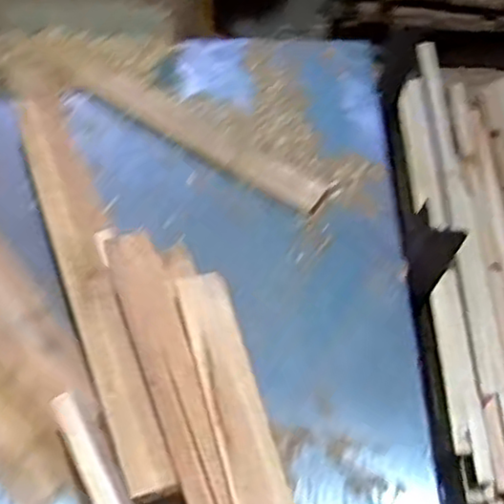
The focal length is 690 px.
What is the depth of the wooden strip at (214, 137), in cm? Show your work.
Opposite edges: (79, 67), (321, 202)
Physical span: about 32.7 cm
Apparent span = sqrt((321 - 79)^2 + (202 - 67)^2) = 277 px
Depth = focal length * physical span / apparent span = 690 * 32.7 / 277 = 81.5 cm
